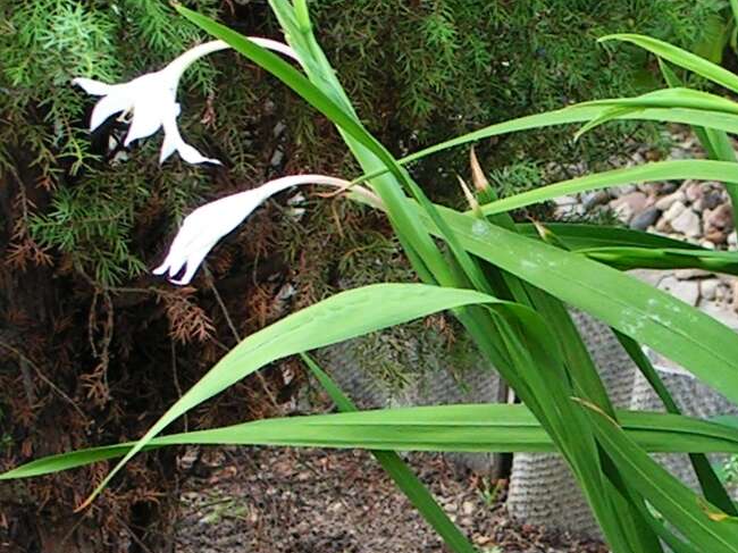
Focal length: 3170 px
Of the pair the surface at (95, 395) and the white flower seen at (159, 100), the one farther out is the surface at (95, 395).
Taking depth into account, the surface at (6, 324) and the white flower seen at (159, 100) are two feet apart.
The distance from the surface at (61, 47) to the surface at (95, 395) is one foot.
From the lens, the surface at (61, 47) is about six feet away.
